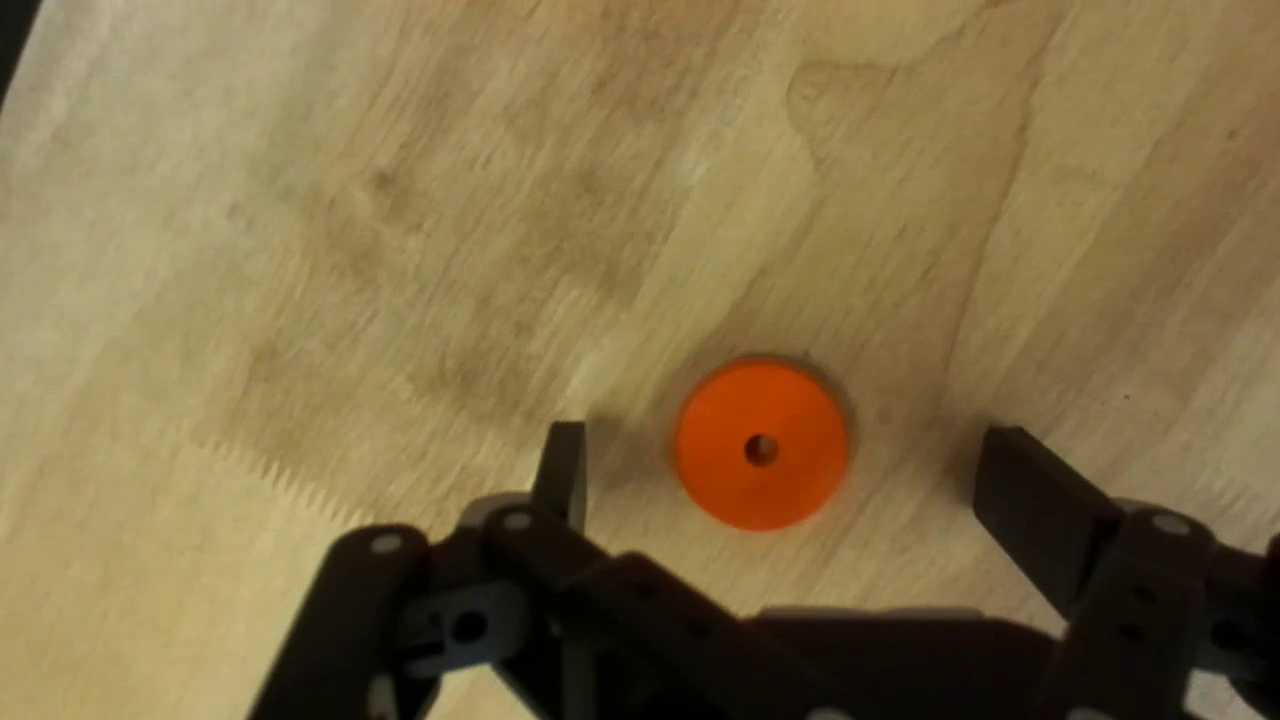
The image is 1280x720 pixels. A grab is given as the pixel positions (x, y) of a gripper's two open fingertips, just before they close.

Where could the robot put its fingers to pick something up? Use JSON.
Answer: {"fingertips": [[629, 474], [886, 403]]}

